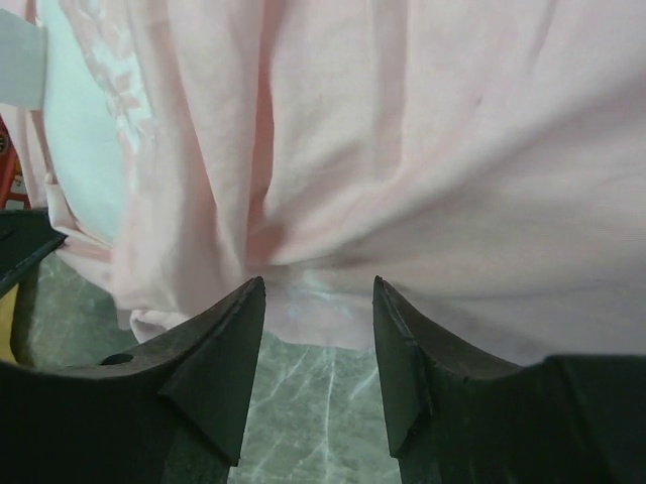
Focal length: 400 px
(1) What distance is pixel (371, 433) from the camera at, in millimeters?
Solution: 298 mm
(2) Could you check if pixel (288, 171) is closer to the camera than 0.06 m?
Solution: No
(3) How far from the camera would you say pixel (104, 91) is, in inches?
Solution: 6.4 in
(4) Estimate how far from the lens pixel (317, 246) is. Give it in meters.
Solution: 0.154 m
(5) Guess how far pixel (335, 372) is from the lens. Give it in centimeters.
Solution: 30.8 cm
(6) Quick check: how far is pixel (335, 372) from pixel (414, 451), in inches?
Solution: 9.4 in
